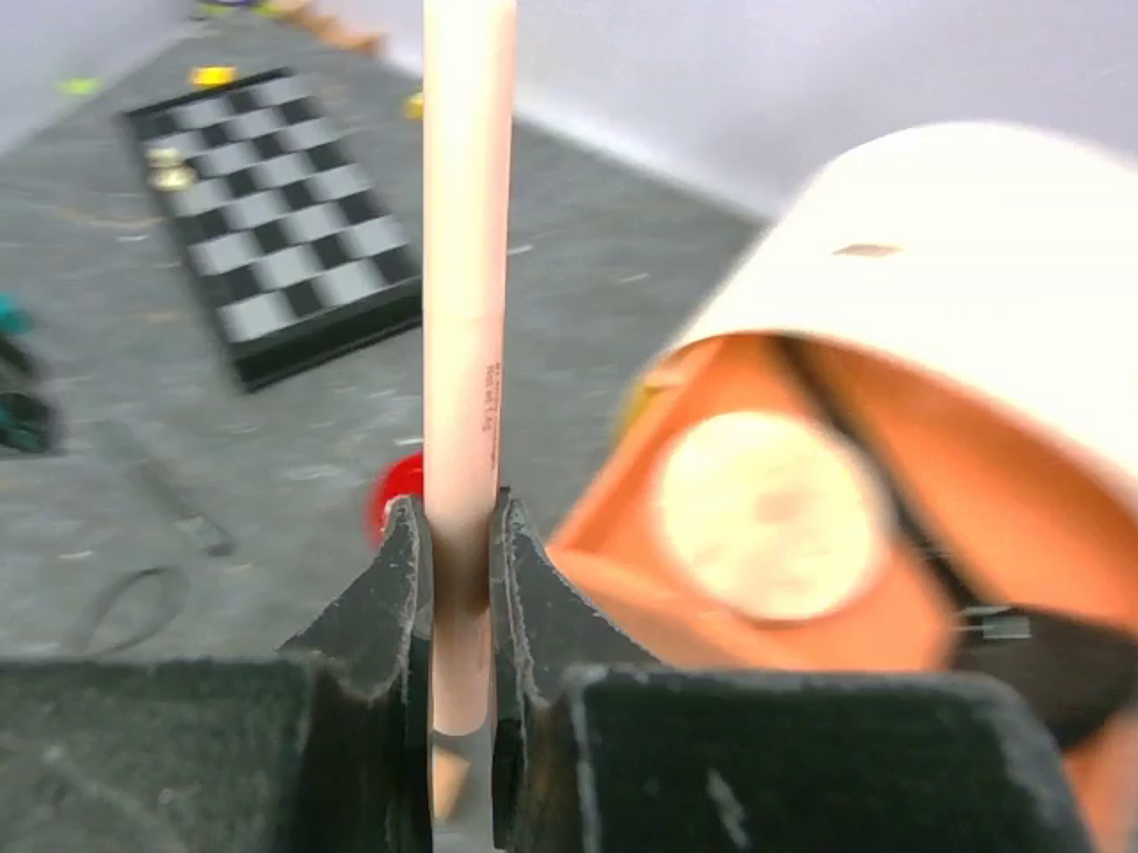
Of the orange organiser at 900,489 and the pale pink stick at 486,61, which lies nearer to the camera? The pale pink stick.
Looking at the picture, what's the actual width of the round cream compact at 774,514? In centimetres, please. 9 cm.
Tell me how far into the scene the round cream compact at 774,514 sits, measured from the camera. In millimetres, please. 298 mm.
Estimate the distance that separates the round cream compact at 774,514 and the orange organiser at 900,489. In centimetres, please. 5 cm.
